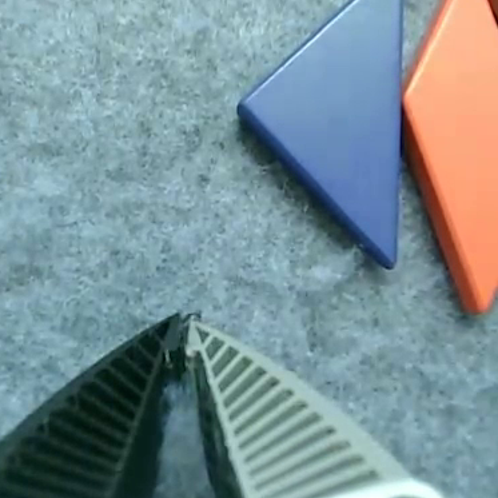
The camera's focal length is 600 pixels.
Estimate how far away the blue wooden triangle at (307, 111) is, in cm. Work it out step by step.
Physical span ≈ 3.4 cm
Opposite edges: (238, 111), (401, 113)
Span in pixels = √((401 − 238)² + (113 − 111)²) = 163 px
Depth = focal length × physical span / span in pixels = 600 × 3.4 / 163 = 12.5 cm
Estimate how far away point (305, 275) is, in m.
0.132
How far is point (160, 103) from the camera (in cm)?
13.2
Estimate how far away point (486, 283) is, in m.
0.127
